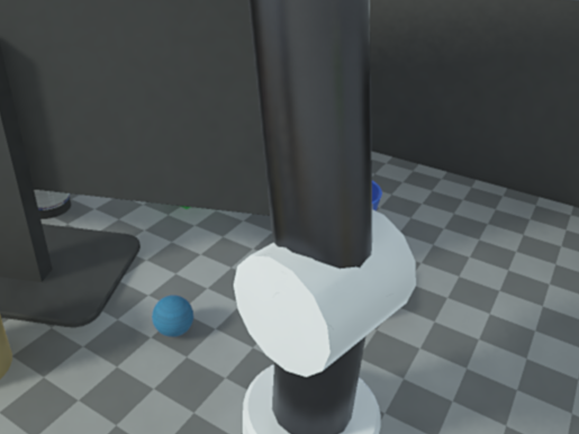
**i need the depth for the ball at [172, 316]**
It's roughly 538 millimeters from the lens.

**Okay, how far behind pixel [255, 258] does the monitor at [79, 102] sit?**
The monitor at [79, 102] sits 162 millimeters further back.

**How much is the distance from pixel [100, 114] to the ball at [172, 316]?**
Roughly 211 millimeters in a straight line.

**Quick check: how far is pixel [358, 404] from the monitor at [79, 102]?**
Approximately 377 millimeters.

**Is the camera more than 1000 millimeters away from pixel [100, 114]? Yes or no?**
no

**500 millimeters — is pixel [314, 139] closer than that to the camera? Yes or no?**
yes

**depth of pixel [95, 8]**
I'd estimate 463 millimeters.

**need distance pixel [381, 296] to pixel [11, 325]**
That's roughly 413 millimeters.

